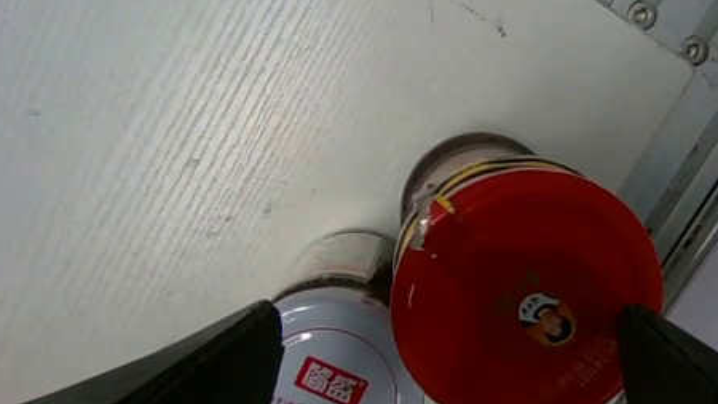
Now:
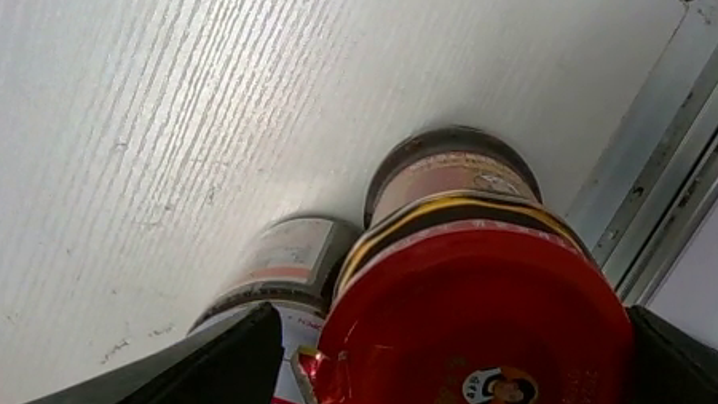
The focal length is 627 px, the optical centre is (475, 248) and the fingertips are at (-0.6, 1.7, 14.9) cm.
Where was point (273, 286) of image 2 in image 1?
[338, 276]
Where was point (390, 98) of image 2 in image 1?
[433, 132]
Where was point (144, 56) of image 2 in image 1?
[224, 85]
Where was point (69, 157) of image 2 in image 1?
[147, 169]
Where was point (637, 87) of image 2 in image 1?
[649, 135]
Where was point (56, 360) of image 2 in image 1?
[107, 355]
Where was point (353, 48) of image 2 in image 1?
[405, 89]
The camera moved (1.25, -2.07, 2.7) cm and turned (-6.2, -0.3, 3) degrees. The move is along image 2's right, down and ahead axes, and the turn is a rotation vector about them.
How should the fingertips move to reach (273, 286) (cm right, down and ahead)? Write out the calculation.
In image 1: (338, 276)
Lens distortion: small
With the camera's turn undone = (338, 276) rotated by (6.2, 0.3, -3) degrees = (341, 215)
Parallax in y = 215 - 286 = -71 px
Pixels from centre = 215 - 248 = -33 px
Depth = (focal length * move down - pixels from centre * move ahead) / parallax = (627 * (-2.07) - (-33) * 2.7) / (-71) = (-1297.89 - (-89.1)) / (-71) = -1208.79 / (-71) = 17.0 cm
Right of the camera = (x - centre x) * depth / focal length = (273 - 475) * 17.0 / 627 = -5.5 cm
Down from the camera = (y - centre y) * depth / focal length = (286 - 248) * 17.0 / 627 = 1.0 cm
From the fingertips = (right, down, depth) - fingertips = (-5.5, 1.0, 17.0) - (-0.6, 1.7, 14.9) = (-4.9, -0.7, 2.1) cm
Is that point where the fingertips would close? no
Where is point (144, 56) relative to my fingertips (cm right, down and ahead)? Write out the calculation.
In image 1: (224, 85)
Lens distortion: small
With the camera's turn undone = (224, 85) rotated by (6.2, 0.3, -3) degrees = (209, 25)
Parallax in x = 209 - 144 = 65 px
Pixels from centre = 209 - 475 = -266 px
Depth = (focal length * move right - pixels from centre * move ahead) / parallax = (627 * 1.25 - (-266) * 2.7) / 65 = (783.75 - (-718.2)) / 65 = 1501.95 / 65 = 23.1 cm
Right of the camera ≈ -12.4 cm
Down from the camera ≈ -7.2 cm
From the fingertips = (right, down, depth) - fingertips = (-12.4, -7.2, 23.1) - (-0.6, 1.7, 14.9) = (-11.8, -8.9, 8.2) cm
Is that point where the fingertips would close? no
